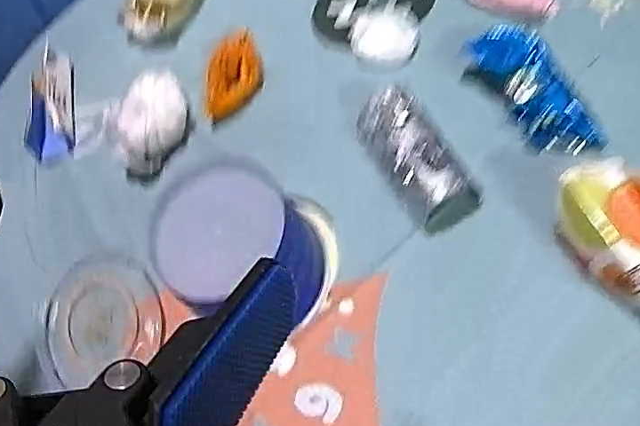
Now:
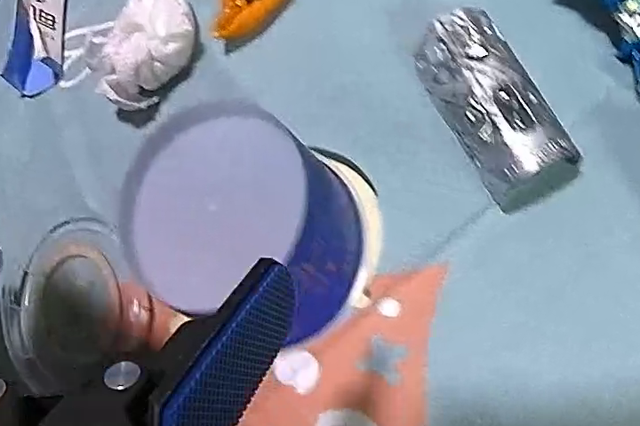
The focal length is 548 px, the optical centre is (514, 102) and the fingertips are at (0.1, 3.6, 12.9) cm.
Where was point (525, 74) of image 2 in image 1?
[437, 132]
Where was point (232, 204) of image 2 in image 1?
[233, 231]
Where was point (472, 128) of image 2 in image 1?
[399, 174]
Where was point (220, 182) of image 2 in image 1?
[223, 216]
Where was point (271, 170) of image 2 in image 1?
[260, 207]
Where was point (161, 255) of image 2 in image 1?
[181, 271]
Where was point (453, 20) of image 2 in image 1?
[385, 95]
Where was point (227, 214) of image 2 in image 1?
[229, 239]
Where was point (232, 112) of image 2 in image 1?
[227, 165]
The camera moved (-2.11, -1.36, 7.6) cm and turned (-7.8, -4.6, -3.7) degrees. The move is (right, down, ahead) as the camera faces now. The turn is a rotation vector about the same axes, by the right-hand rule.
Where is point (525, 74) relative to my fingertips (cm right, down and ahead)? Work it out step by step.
Match in image 1: (437, 132)
Lens distortion: small
Corrected for the turn = (437, 132) rotated by (7.8, 4.6, 3.7) degrees = (482, 54)
Shift in x = 482 - 525 = -43 px
Pixels from centre = 482 - 514 = -32 px
Depth = (focal length × move right - pixels from centre × move ahead) / shift = (548 × (-2.11) - (-32) × 7.6) / (-43) = (-1156.28 - (-243.2)) / (-43) = -913.08 / (-43) = 21.2 cm
Right of the camera = (x - centre x) × depth / focal length = (525 - 514) × 21.2 / 548 = 0.4 cm
Down from the camera = (y - centre y) × depth / focal length = (74 - 102) × 21.2 / 548 = -1.1 cm
Offset = (right, down, depth) - fingertips = (0.4, -1.1, 21.2) - (0.1, 3.6, 12.9) = (0.3, -4.7, 8.3) cm
Is that point where the fingertips would close? no
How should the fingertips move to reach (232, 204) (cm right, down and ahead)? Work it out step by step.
Match in image 1: (233, 231)
Lens distortion: too large to triangulate
Depth by eye ≈ 15.2 cm
Right of the camera ≈ -8.8 cm
Down from the camera ≈ 3.2 cm
Offset = (right, down, depth) - fingertips = (-8.8, 3.2, 15.2) - (0.1, 3.6, 12.9) = (-8.9, -0.4, 2.3) cm
Is that point where the fingertips would close? no
